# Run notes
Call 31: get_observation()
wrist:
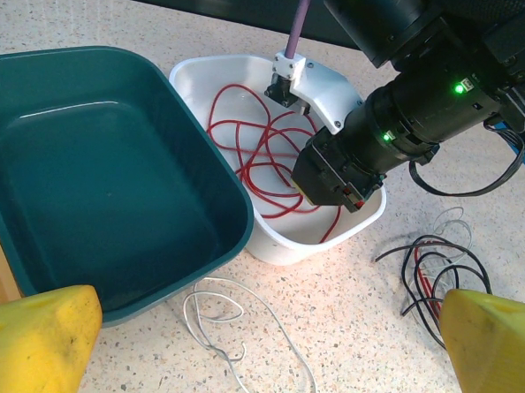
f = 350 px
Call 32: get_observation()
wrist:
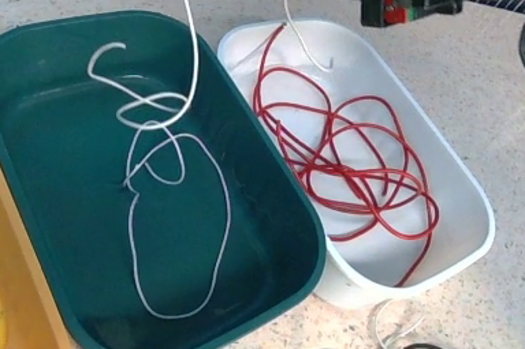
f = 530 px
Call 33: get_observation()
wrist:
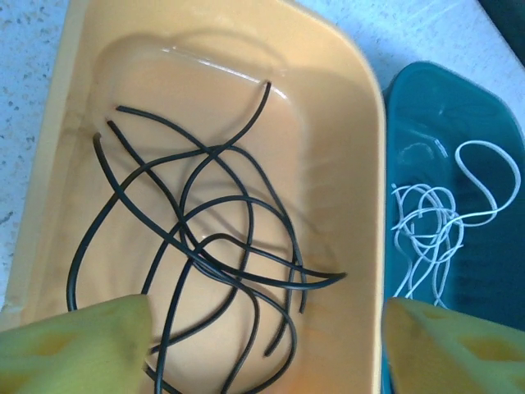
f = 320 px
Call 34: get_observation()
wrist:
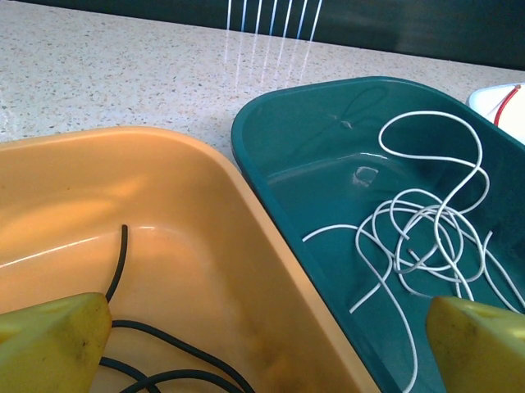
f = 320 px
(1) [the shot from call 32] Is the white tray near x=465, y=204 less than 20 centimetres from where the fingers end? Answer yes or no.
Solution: No.
